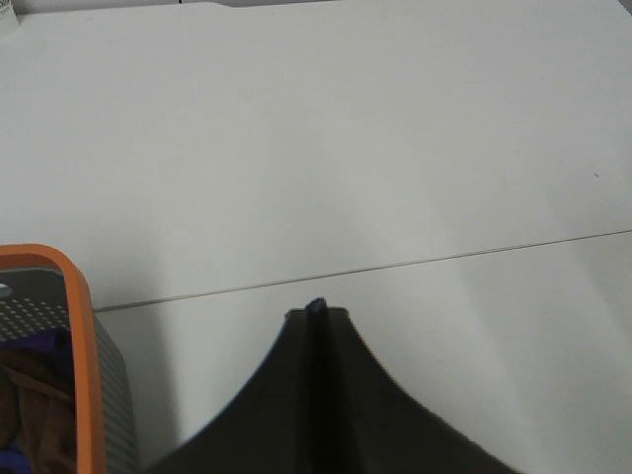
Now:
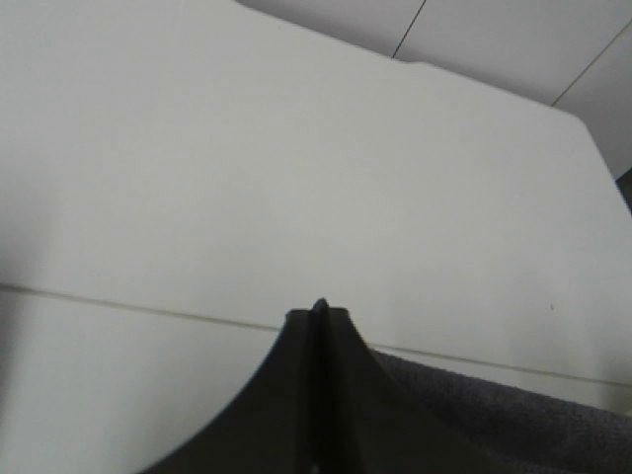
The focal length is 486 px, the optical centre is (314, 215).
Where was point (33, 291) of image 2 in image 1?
[165, 300]
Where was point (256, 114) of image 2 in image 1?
[278, 96]
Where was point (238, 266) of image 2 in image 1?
[305, 232]
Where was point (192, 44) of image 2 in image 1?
[205, 54]
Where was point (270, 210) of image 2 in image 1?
[316, 177]
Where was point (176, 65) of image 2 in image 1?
[199, 79]
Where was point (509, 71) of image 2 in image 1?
out of view
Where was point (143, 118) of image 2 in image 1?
[191, 136]
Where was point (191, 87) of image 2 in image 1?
[217, 94]
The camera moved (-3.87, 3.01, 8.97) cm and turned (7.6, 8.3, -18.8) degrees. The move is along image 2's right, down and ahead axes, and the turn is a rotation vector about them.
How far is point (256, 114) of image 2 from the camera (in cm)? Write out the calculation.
Same point in image 1: (278, 96)
Lens distortion: small
With the camera's turn undone = (278, 96) rotated by (-7.6, -8.3, 18.8) degrees = (239, 144)
Disparity in y = 144 − 114 = 30 px
Pixels from centre = 144 − 215 = -71 px
Depth = (focal length × move down − pixels from centre × move ahead) / disparity = (486 × 3.01 − (-71) × 8.97) / 30 = (1462.86 − (-636.87)) / 30 = 2099.73 / 30 = 70.0 cm
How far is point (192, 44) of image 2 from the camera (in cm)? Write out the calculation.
Same point in image 1: (205, 54)
Lens distortion: small
With the camera's turn undone = (205, 54) rotated by (-7.6, -8.3, 18.8) degrees = (183, 80)
Disparity in y = 80 − 44 = 36 px
Pixels from centre = 80 − 215 = -135 px
Depth = (focal length × move down − pixels from centre × move ahead) / disparity = (486 × 3.01 − (-135) × 8.97) / 36 = (1462.86 − (-1210.95)) / 36 = 2673.81 / 36 = 74.3 cm
